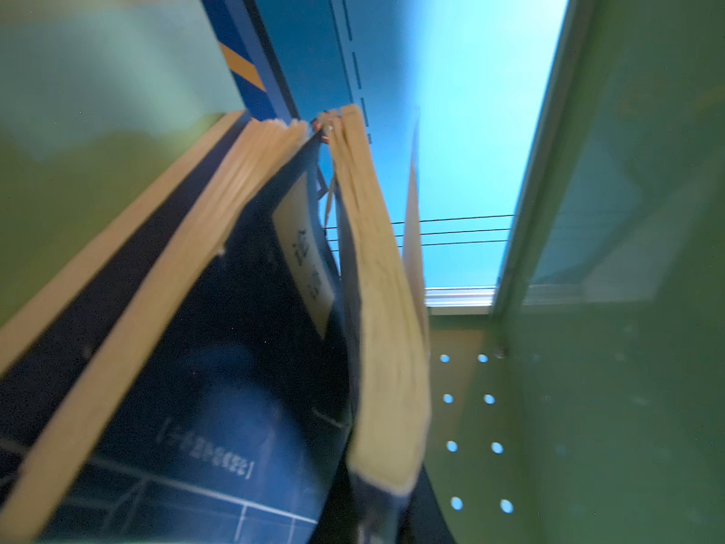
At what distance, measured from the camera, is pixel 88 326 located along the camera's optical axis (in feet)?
0.215

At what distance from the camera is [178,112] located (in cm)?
11.0

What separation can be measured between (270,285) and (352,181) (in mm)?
43

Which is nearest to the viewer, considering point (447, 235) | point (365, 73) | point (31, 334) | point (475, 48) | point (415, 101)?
point (31, 334)

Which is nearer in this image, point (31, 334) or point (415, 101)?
point (31, 334)

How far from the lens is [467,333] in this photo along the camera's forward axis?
0.824ft

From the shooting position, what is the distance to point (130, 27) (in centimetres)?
9.3

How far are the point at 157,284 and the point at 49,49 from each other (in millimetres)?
55

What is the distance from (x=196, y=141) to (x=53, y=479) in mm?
98

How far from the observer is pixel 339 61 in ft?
0.989

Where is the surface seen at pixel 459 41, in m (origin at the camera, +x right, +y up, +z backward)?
(0.091, 0.201, -0.276)

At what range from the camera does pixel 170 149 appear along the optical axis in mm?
105

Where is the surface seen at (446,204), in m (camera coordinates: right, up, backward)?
(0.134, 0.100, -0.474)

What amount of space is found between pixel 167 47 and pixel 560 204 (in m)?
0.174

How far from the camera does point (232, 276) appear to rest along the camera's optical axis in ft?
0.288

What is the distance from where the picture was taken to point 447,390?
22.8 cm

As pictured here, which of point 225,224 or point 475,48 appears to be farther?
point 475,48

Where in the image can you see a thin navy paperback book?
(380, 330)
